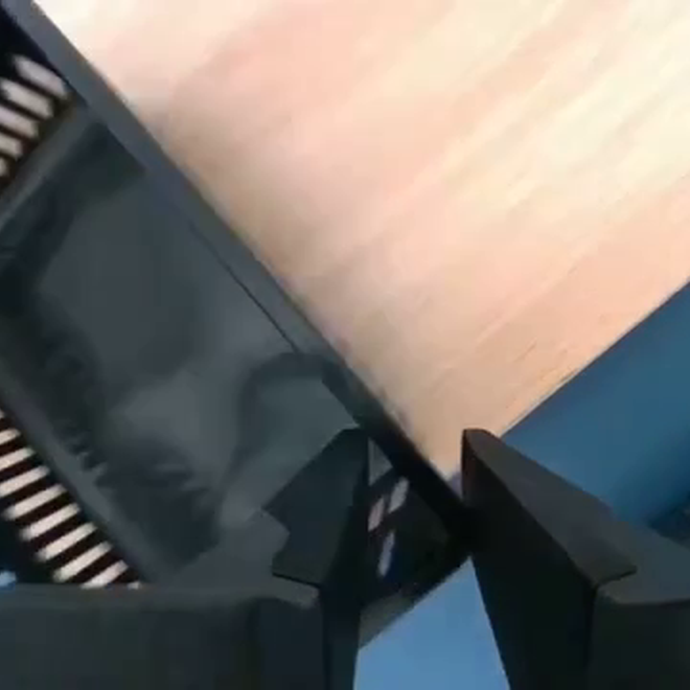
If the wooden board at pixel (487, 163) were pushed a little toward the left edge of the frame, would it get farther from the centre?
Options: no | yes
Answer: no
Drag the black basket at pixel (48, 386) horizontally toward the nearest side edge of the frame. Which of its sides is at the back, right or left?
Options: left | right
Answer: right
